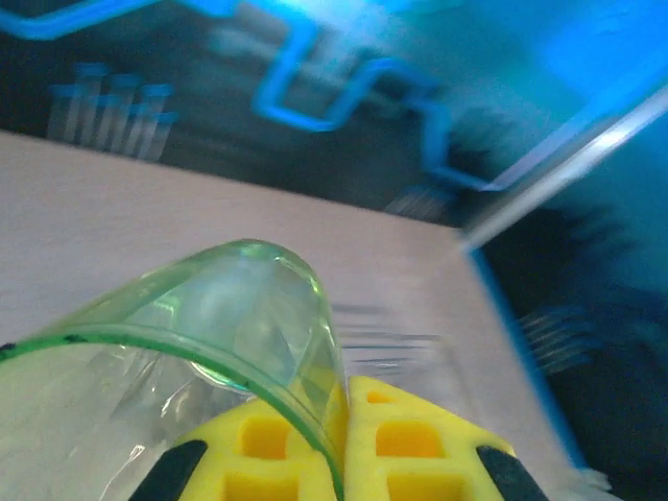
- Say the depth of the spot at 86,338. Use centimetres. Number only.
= 6.3
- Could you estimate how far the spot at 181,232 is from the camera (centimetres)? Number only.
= 56.8
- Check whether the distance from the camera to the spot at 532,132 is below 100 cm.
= yes
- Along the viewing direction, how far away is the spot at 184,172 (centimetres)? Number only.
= 63.4
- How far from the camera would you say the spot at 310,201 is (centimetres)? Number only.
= 77.0
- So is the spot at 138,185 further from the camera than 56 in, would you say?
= no
